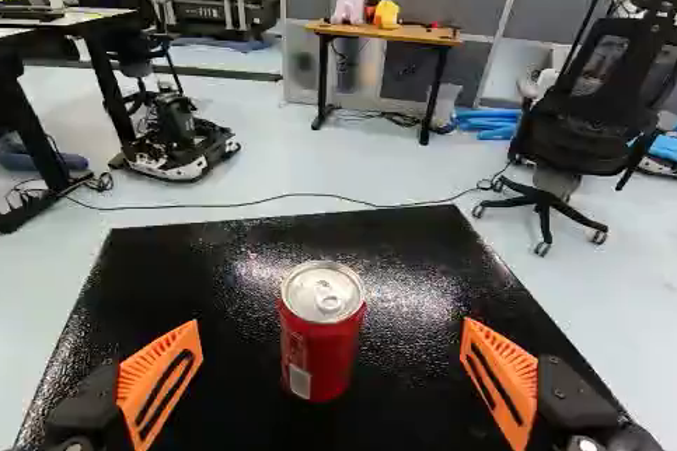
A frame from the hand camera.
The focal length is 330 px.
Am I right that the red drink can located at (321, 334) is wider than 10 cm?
No.
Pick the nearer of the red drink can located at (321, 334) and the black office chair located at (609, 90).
The red drink can.
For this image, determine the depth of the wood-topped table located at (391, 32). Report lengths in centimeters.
About 215.5 cm.
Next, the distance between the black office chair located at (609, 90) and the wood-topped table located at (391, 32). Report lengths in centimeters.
About 135.5 cm.
